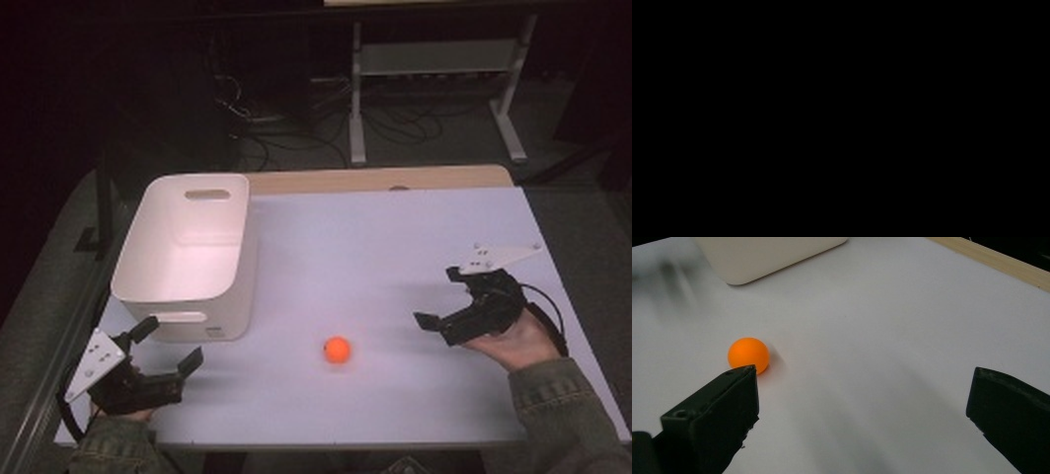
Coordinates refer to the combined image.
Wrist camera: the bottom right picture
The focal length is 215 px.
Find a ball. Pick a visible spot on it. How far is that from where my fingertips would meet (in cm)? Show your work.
Where the fingertips would meet: pixel (857, 368), depth: about 11.2 cm
Ball: pixel (749, 354), depth: about 21.0 cm
Forward = object depth - fingertip depth = 21.0 - 11.2 = 9.8 cm
Right of the fingertips: about -9.8 cm
Down from the fingertips: about -0.7 cm
Distance = sqrt(forward^2 + right^2 + down^2) = sqrt(9.8^2 + (-9.8)^2 + (-0.7)^2) = 13.9 cm
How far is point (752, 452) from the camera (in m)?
0.184
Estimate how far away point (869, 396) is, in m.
0.209
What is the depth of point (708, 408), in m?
0.061
